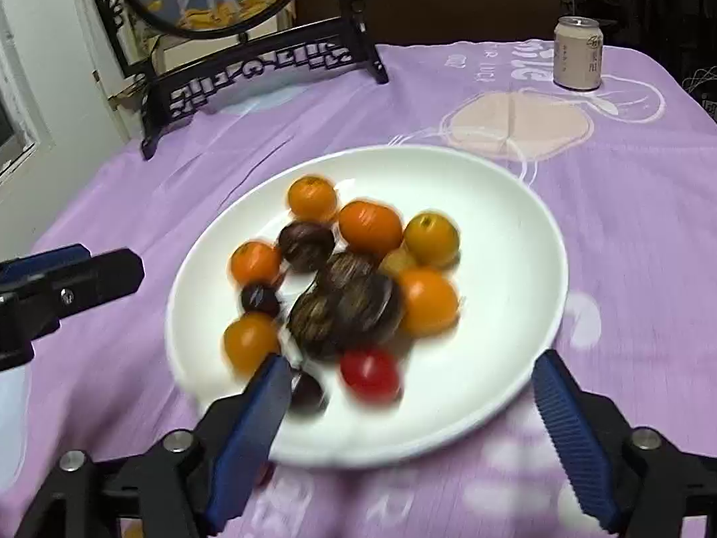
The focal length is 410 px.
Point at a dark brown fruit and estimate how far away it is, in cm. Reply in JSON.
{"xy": [307, 244], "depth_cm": 26.4}
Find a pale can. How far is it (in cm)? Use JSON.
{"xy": [578, 36], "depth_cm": 42.1}
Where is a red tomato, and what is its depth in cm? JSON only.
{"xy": [370, 371], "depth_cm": 19.3}
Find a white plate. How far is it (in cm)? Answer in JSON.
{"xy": [511, 275], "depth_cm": 25.2}
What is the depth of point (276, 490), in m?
0.180
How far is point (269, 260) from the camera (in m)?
0.262
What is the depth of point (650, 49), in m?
0.922
